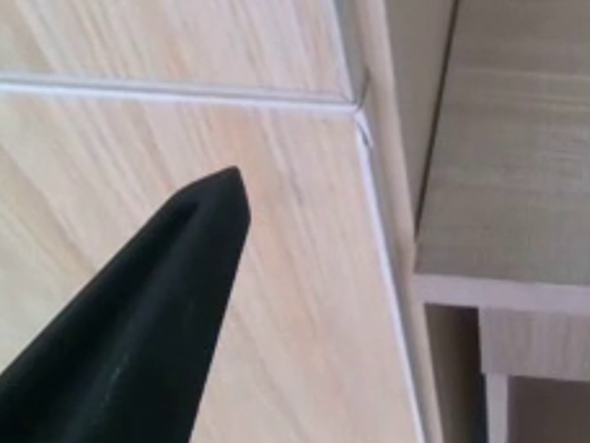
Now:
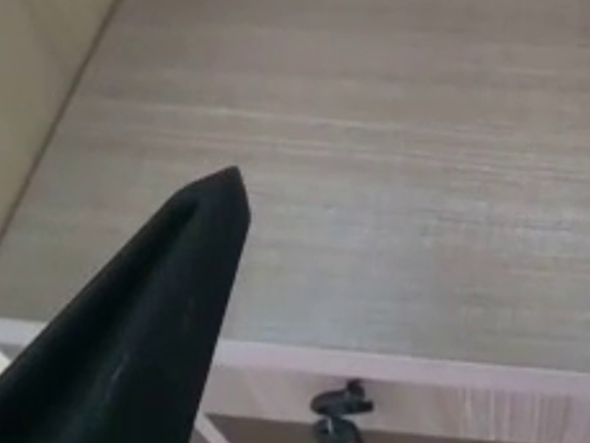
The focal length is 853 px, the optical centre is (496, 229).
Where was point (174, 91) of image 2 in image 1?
[546, 60]
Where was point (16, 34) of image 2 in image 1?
[433, 2]
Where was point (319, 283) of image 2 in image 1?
out of view
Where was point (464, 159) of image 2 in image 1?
out of view
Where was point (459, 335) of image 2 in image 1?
out of view
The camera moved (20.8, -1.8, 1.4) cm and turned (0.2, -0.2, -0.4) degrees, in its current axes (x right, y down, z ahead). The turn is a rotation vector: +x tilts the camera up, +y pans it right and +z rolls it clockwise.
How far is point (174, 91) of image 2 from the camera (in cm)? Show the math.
Match in image 1: (546, 60)
Lens distortion: small
Without the rotation = (546, 60) rotated by (-0.2, 0.2, 0.4) degrees = (550, 63)
Parallax in x = 550 − 174 = 376 px
Pixels from centre = 550 − 496 = 54 px
Depth = (focal length × move right − pixels from centre × move ahead) / parallax = (853 × 20.8 − 54 × 1.4) / 376 = (17742.4 − 75.6) / 376 = 17666.8 / 376 = 47.0 cm
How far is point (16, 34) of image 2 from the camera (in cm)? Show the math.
Match in image 1: (433, 2)
Lens distortion: small
Without the rotation = (433, 2) rotated by (-0.2, 0.2, 0.4) degrees = (438, 5)
Parallax in x = 438 − 16 = 422 px
Pixels from centre = 438 − 496 = -58 px
Depth = (focal length × move right − pixels from centre × move ahead) / parallax = (853 × 20.8 − (-58) × 1.4) / 422 = (17742.4 − (-81.2)) / 422 = 17823.6 / 422 = 42.2 cm
